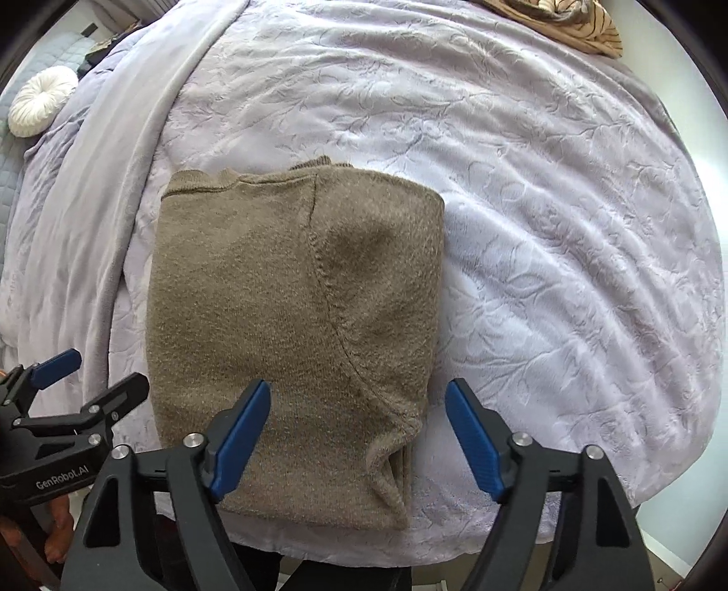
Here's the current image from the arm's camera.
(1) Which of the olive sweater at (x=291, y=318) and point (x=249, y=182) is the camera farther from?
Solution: point (x=249, y=182)
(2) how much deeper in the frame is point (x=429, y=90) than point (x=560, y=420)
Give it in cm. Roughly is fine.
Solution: 7
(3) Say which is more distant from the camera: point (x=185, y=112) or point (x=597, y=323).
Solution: point (x=185, y=112)
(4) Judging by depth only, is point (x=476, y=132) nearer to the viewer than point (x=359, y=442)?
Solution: no
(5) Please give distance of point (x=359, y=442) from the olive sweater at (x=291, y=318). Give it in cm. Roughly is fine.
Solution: 9
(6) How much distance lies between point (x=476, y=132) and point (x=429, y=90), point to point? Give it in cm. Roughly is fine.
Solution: 8
